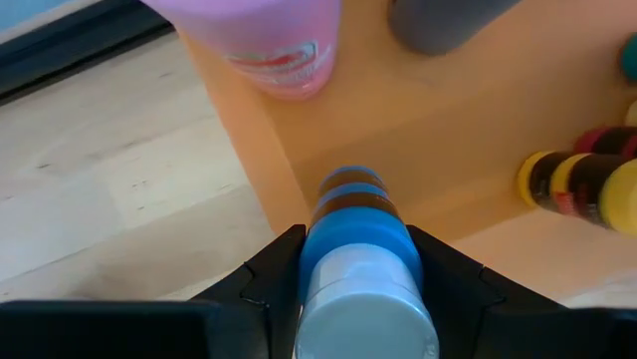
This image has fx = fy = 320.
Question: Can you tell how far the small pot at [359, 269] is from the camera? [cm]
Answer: 6.9 cm

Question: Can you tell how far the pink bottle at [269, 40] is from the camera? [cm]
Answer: 7.1 cm

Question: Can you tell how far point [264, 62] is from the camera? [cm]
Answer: 8.8 cm

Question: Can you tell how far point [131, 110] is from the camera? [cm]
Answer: 19.3 cm

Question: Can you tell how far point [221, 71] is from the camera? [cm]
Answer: 18.9 cm

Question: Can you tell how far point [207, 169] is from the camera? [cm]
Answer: 19.7 cm

